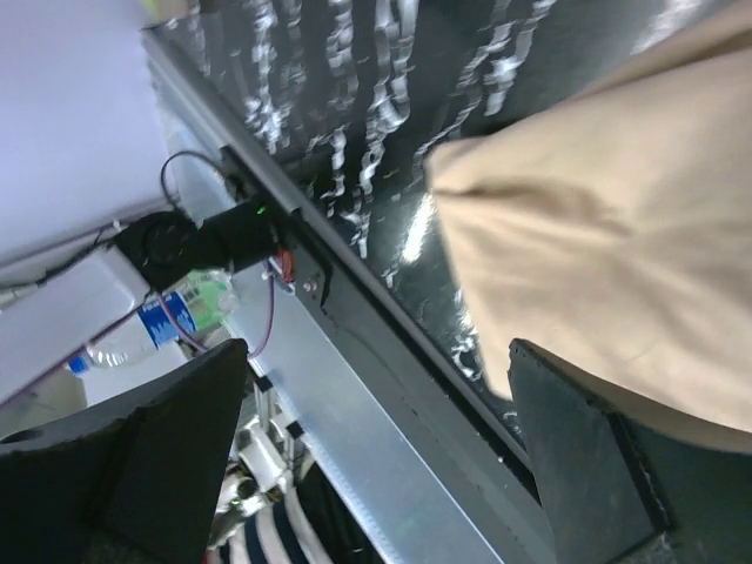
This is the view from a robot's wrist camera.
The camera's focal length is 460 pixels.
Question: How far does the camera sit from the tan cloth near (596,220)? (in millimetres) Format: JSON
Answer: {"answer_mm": 173}

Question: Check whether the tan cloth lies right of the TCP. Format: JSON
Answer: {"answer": true}

